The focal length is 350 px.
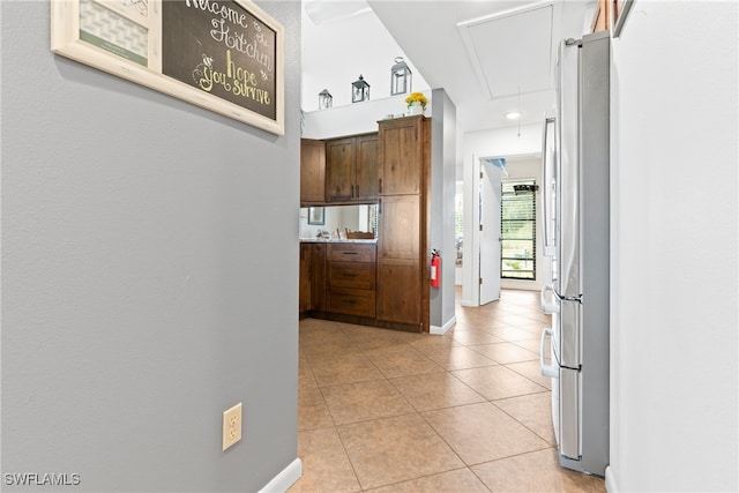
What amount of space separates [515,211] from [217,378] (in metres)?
7.01

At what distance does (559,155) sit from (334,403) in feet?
5.68

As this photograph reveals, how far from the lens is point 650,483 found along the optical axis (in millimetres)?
891

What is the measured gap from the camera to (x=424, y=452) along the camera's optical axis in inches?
62.6

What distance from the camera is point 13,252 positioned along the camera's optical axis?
0.65 metres

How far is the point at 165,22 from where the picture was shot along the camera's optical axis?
88 centimetres

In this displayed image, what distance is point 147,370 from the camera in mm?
881

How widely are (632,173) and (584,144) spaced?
39 centimetres

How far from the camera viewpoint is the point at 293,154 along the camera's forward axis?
1393 mm

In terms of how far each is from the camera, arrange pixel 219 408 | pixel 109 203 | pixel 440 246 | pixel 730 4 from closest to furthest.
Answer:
pixel 730 4, pixel 109 203, pixel 219 408, pixel 440 246

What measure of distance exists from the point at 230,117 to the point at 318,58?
3.29 m

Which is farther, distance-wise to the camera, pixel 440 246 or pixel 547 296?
pixel 440 246

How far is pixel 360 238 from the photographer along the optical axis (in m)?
4.37

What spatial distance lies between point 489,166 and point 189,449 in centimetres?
541

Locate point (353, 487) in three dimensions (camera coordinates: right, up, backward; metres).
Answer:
(-0.06, -0.93, -1.36)

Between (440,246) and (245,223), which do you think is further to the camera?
(440,246)

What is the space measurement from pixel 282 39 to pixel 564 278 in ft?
4.71

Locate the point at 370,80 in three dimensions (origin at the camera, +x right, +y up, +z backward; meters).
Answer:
(0.01, 2.13, -4.51)

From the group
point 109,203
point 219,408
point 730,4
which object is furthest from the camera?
point 219,408

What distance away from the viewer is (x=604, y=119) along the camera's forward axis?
1.40 m

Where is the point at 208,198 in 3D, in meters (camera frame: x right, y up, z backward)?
(-0.47, 0.14, -1.04)

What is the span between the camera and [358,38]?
3.49m
